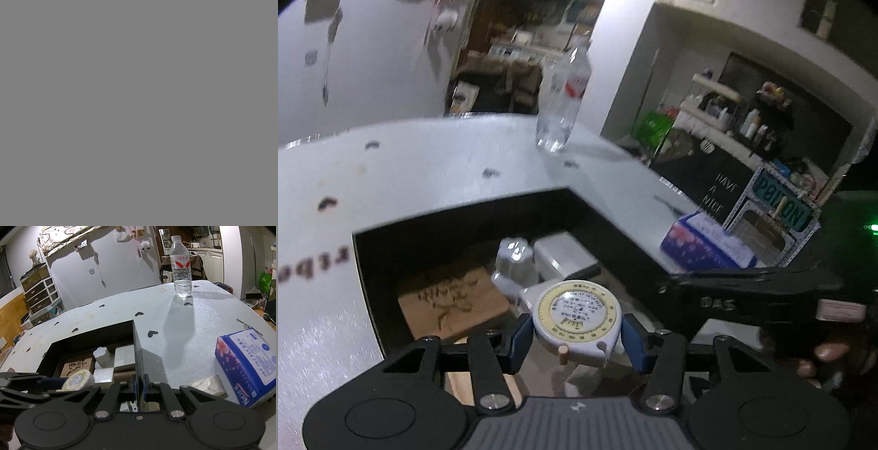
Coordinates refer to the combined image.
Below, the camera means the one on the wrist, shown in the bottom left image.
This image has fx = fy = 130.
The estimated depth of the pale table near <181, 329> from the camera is 11.0 inches.
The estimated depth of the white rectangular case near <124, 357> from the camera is 8.3 inches.
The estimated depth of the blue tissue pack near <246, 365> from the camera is 4.7 inches.
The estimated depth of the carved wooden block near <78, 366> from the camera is 9.0 inches.
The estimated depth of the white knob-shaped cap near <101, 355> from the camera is 8.5 inches.
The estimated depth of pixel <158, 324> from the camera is 12.2 inches.
